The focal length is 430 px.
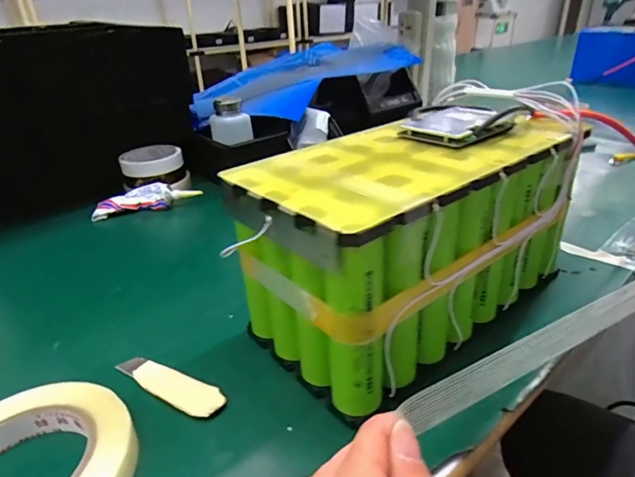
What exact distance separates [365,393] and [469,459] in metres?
0.07

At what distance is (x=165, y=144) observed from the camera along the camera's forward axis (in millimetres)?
677

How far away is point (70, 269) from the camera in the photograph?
0.56 m

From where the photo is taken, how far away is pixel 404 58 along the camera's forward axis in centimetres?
79.4

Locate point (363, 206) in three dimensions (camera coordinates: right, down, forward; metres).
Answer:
(0.026, -0.018, 0.240)

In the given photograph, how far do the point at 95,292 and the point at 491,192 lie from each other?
0.48m

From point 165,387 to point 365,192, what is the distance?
0.20 m

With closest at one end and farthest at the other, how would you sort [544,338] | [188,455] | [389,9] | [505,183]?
[544,338]
[188,455]
[505,183]
[389,9]

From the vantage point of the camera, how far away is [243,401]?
1.001ft

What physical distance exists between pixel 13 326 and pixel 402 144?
1.599 feet

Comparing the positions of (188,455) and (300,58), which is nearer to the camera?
(188,455)

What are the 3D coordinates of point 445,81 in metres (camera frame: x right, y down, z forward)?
(0.307, -0.376, 1.034)

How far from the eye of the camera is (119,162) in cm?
62.9

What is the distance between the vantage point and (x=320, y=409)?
295 millimetres

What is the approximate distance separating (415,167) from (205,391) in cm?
21.5

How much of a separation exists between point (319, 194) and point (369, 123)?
2.151 ft

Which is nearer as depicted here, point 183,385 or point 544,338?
point 544,338

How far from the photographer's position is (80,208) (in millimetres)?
616

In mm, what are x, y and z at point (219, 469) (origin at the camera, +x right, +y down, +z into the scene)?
(-59, 138, 259)

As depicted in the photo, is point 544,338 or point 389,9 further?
point 389,9

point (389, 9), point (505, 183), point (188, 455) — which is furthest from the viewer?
point (389, 9)

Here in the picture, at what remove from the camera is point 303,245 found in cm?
24.4

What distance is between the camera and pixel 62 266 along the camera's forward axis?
56.1 centimetres
